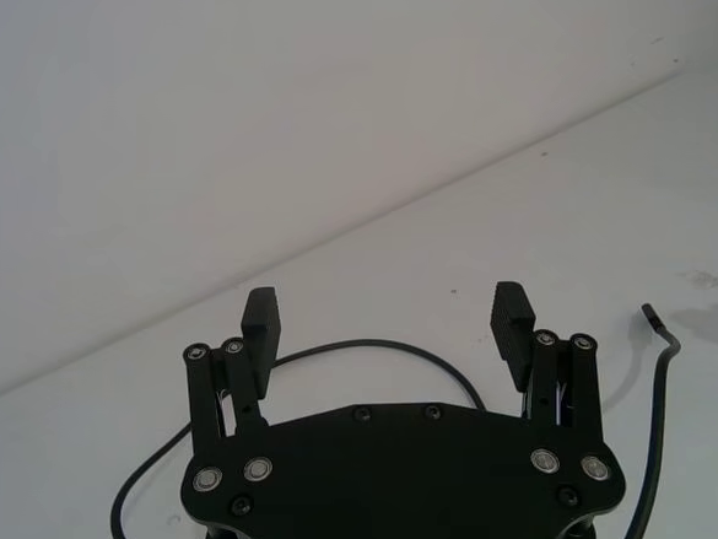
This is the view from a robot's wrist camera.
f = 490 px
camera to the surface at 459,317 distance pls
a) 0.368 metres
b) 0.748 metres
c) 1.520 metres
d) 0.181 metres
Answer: a
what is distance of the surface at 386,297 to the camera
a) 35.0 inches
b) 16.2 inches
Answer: b
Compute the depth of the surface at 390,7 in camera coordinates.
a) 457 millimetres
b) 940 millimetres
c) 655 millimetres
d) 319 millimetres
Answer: a
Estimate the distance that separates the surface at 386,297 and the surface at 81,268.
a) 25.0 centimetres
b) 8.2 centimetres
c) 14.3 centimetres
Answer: a
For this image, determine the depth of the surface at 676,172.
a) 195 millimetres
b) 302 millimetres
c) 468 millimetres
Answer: c
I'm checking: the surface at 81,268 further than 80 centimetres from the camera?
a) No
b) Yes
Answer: a
